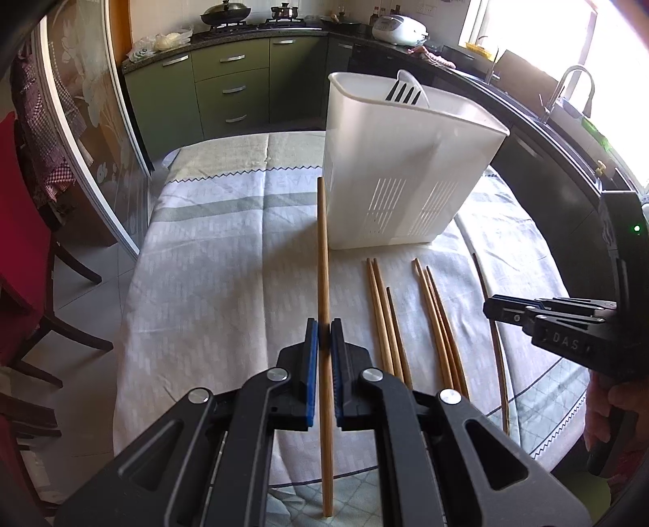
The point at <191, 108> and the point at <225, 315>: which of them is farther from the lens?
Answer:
point at <191, 108>
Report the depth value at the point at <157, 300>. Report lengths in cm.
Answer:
20.2
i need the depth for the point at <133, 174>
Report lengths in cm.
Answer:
93.8
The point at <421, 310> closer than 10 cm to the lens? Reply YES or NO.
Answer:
NO.
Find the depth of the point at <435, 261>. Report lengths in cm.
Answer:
25.6
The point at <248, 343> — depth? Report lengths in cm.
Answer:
19.5
